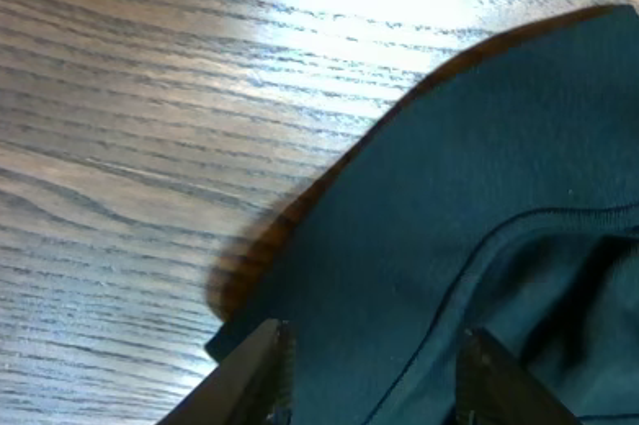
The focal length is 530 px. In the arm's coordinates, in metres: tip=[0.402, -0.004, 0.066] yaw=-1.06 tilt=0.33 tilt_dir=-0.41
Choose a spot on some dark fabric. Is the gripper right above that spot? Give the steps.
Dark fabric: at (608, 208)
Where the gripper would land: (315, 214)
Offset right in the image ≈ 0.097 m
Offset up in the image ≈ -0.004 m
Image right, in the arm's axes = (cos(yaw), sin(yaw)) = (cos(-1.06), sin(-1.06)) = (0.489, -0.872)
Image up, in the arm's axes = (-sin(yaw), cos(yaw)) = (0.872, 0.489)
Move = offset right · image right + offset up · image up = 0.097 · (0.489, -0.872) + (-0.004) · (0.872, 0.489) = (0.044, -0.087) m
Target = tip + move = (0.402, -0.004) + (0.044, -0.087) = (0.446, -0.091) m
Distance to move = √(0.044² + (-0.087)²) = 0.097 m
Lined up (within 0.02 m)? 0.097 ≥ 0.02, so no
